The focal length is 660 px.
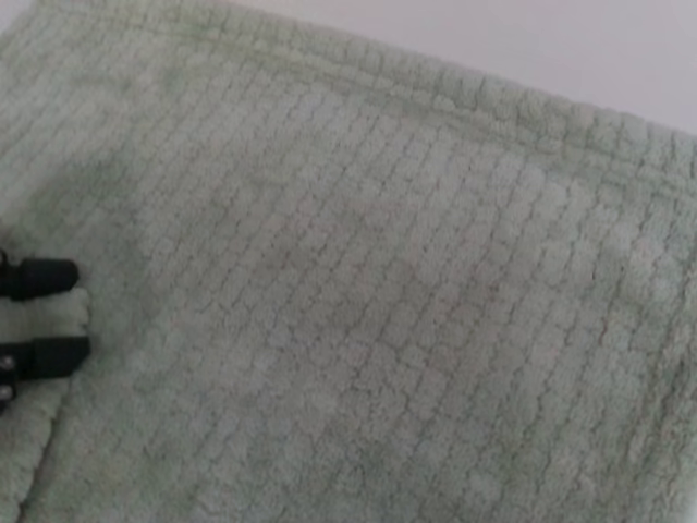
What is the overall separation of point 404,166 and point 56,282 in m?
0.131

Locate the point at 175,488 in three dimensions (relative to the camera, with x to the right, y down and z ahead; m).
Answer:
(-0.054, 0.068, 0.200)

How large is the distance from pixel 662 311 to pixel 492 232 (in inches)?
2.20

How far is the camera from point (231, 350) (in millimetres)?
218

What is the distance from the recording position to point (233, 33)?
0.928ft

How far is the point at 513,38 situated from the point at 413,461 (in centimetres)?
16.6

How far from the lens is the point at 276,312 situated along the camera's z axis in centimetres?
22.1

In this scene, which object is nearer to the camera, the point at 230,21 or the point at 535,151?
the point at 535,151

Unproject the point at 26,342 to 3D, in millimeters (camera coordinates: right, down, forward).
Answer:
(-107, 26, 217)

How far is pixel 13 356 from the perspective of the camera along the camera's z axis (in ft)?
0.688

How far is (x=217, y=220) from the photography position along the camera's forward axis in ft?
0.799

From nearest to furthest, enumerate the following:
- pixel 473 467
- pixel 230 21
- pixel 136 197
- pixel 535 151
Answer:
pixel 473 467 < pixel 535 151 < pixel 136 197 < pixel 230 21

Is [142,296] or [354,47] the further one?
[354,47]

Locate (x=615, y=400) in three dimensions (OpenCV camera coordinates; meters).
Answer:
(0.073, 0.038, 0.186)

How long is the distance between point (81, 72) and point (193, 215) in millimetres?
103

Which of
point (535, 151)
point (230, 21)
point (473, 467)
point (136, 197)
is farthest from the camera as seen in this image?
point (230, 21)

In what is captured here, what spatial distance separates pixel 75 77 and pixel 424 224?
0.582ft

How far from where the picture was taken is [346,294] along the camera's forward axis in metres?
0.219

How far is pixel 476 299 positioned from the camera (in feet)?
0.684

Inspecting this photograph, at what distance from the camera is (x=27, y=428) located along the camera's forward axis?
0.716ft

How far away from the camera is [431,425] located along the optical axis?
7.61 inches

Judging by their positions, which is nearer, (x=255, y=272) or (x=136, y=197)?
(x=255, y=272)

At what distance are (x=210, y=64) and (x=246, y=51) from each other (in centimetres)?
1.6
